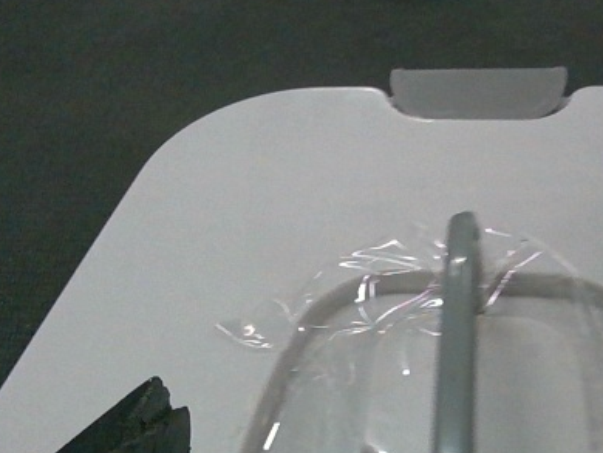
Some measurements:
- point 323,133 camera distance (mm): 233
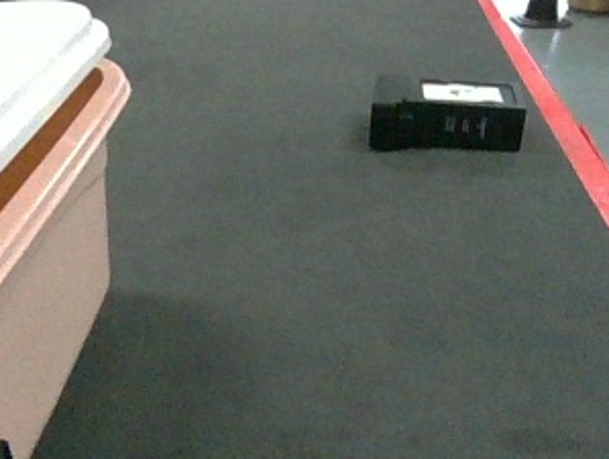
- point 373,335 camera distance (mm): 495
